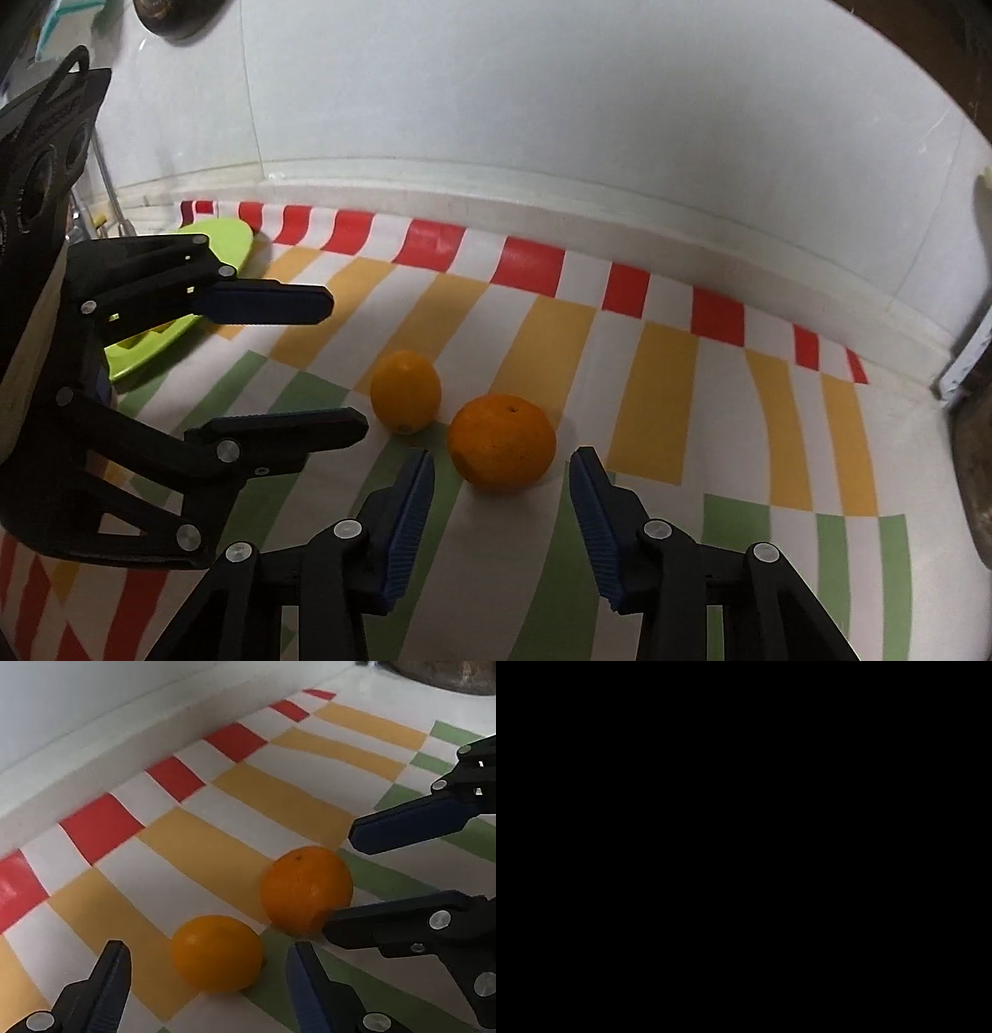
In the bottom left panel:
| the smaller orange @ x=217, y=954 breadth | 3.7 centimeters |
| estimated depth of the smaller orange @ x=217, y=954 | 14.1 centimeters |
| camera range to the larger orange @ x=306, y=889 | 15.1 centimeters |
